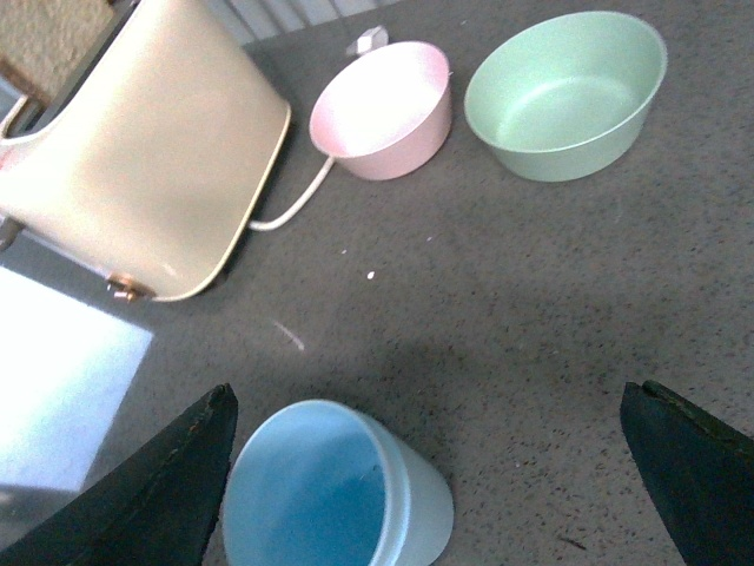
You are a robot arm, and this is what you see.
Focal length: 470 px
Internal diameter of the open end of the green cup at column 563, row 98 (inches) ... 4.4
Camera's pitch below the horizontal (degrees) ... 52
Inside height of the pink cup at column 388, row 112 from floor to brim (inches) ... 1.6
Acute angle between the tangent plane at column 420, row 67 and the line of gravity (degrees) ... 29
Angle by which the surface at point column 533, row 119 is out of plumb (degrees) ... 88
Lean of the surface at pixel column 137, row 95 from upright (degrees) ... 5
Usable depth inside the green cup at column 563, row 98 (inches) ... 1.6
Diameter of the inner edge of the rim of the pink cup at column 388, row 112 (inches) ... 4.2
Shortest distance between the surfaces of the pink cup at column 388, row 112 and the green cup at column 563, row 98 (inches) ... 0.6
